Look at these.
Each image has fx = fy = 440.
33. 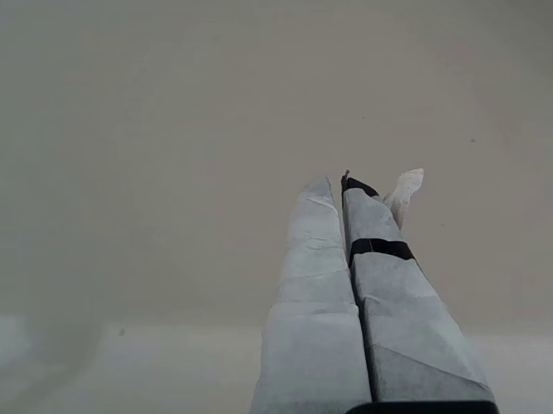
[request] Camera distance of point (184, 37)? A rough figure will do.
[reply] Approximately 0.28 m.
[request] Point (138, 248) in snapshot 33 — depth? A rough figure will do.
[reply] Looks like 0.25 m.
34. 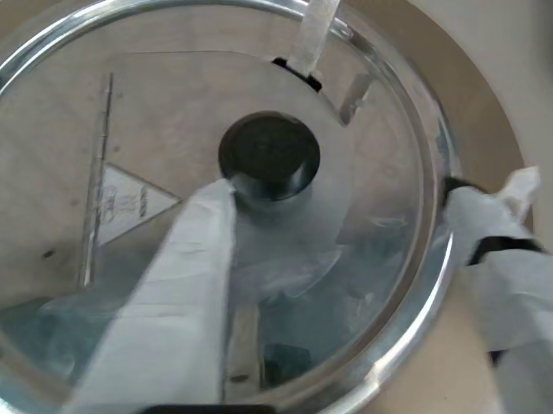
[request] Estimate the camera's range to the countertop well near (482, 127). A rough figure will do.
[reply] 0.23 m or so.
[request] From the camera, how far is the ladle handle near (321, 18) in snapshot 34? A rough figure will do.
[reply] Somewhere near 0.22 m.
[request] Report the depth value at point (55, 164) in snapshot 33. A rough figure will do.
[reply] It's about 0.27 m away.
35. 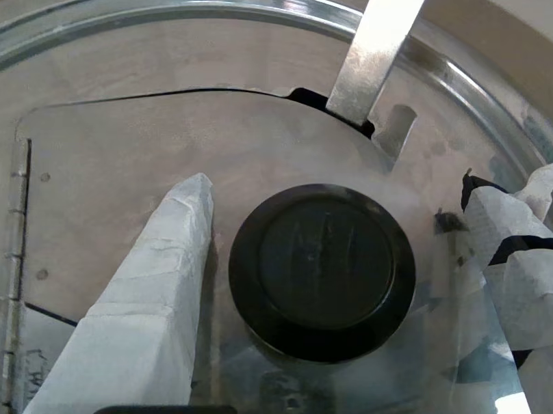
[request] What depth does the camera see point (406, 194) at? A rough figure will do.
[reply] Maybe 0.13 m.
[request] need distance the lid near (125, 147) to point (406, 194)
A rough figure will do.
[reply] I'd say 0.09 m.
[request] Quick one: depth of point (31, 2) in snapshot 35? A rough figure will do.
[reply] It's 0.15 m away.
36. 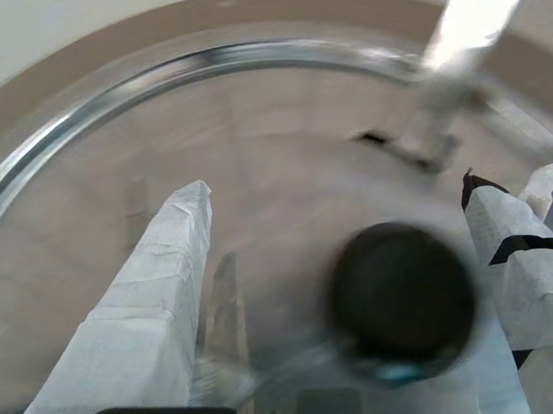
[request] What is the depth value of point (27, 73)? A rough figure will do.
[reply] Around 0.19 m.
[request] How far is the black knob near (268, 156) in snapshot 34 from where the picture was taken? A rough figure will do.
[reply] Around 0.19 m.
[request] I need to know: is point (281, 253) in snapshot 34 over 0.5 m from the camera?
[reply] Nope.
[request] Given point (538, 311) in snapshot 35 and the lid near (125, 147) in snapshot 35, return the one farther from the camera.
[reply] The more distant is the lid near (125, 147) in snapshot 35.
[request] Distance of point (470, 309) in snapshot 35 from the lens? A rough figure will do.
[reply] I'd estimate 0.12 m.
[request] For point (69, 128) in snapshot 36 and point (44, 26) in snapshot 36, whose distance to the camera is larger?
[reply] Point (44, 26) in snapshot 36, by depth.
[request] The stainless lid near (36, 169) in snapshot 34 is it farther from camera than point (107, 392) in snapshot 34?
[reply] Yep.
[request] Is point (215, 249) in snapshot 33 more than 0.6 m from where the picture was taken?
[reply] Nope.
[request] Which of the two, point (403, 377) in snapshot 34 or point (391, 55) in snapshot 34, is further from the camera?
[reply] Looks like point (391, 55) in snapshot 34.
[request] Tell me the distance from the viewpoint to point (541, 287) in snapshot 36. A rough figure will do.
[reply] Estimated at 0.07 m.
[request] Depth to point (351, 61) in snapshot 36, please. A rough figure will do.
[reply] Close to 0.18 m.
